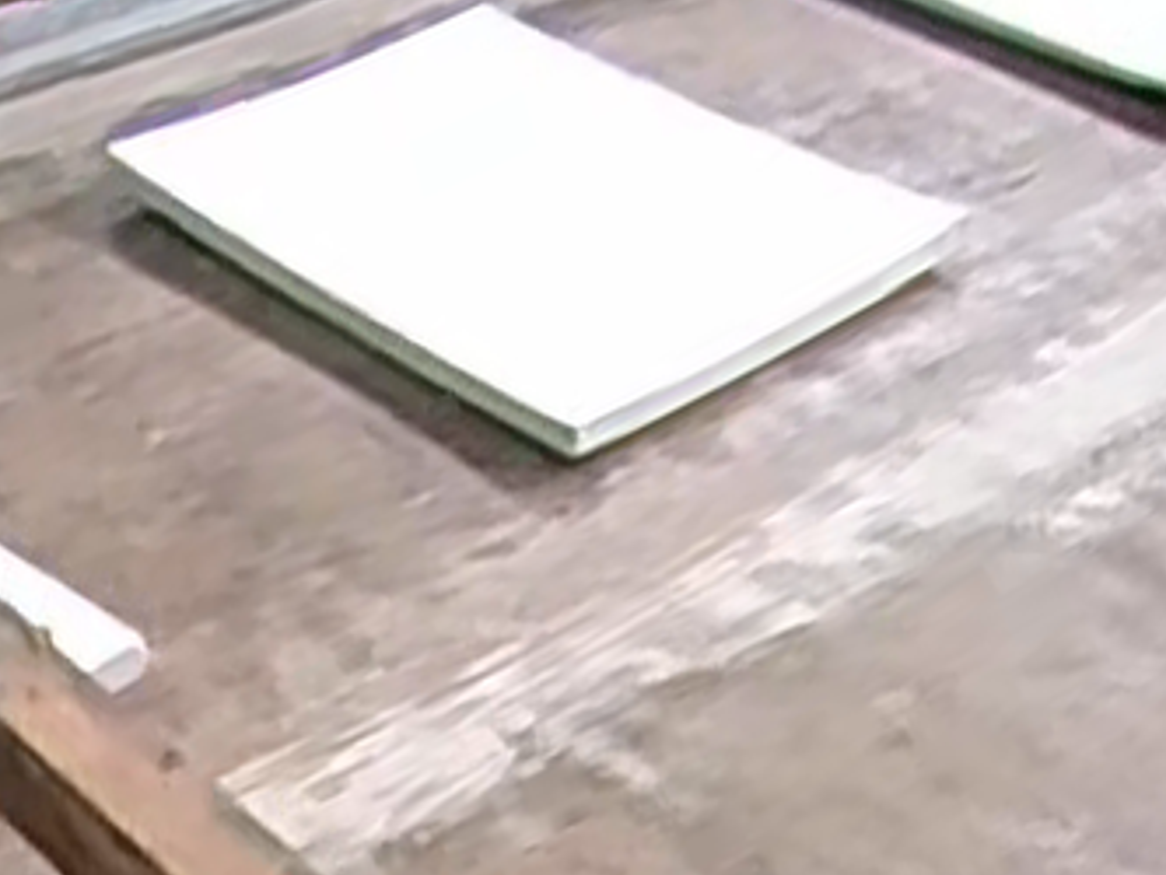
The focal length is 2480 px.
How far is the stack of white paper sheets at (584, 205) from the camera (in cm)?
97.1
